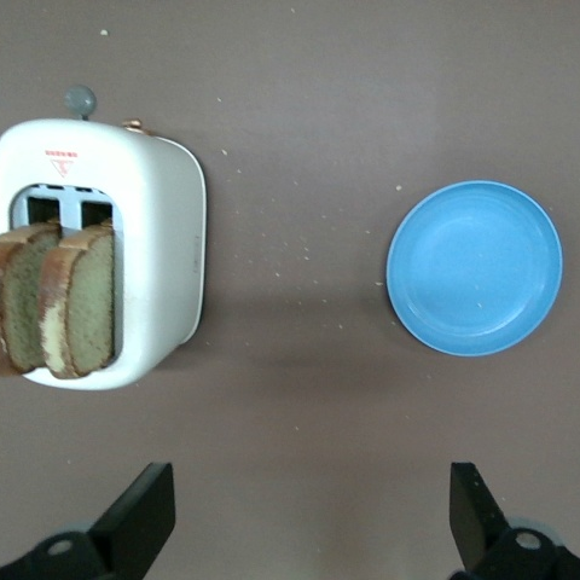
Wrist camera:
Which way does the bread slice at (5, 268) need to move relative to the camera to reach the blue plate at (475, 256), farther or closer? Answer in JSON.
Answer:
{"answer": "farther"}
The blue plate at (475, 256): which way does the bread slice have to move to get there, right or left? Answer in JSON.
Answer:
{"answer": "right"}
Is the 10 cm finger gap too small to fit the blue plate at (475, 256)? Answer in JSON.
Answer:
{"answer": true}
